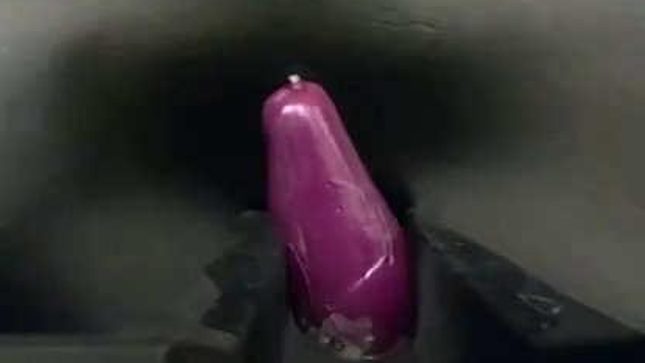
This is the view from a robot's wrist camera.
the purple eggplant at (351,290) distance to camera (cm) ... 9.0
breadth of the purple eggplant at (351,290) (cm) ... 2.1
